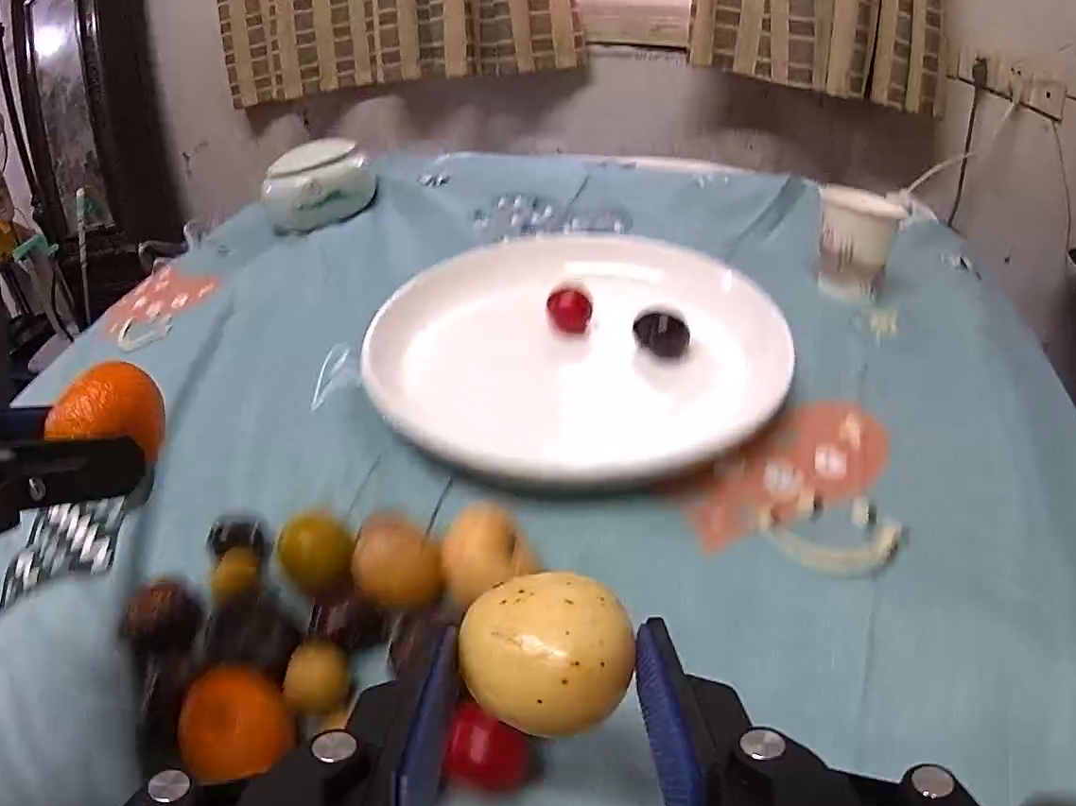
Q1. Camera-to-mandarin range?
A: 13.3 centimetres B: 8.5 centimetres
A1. A

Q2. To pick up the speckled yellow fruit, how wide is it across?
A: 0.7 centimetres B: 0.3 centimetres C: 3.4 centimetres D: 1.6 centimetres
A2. C

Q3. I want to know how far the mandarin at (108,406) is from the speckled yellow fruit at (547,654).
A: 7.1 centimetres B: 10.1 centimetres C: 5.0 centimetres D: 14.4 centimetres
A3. D

